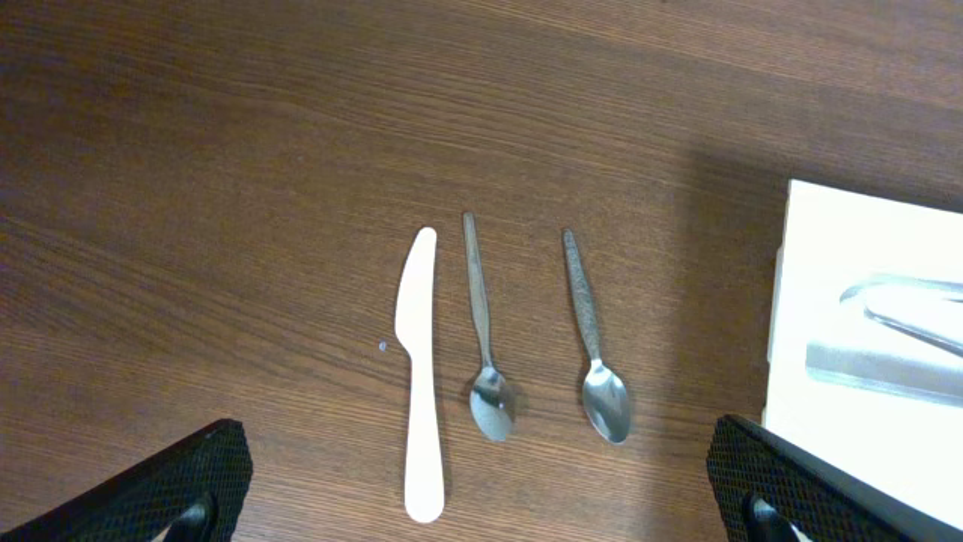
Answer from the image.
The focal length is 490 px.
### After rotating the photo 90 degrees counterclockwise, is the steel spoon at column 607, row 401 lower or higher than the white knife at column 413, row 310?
higher

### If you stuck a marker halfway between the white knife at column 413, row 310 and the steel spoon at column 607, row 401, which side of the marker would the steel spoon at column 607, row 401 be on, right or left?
right

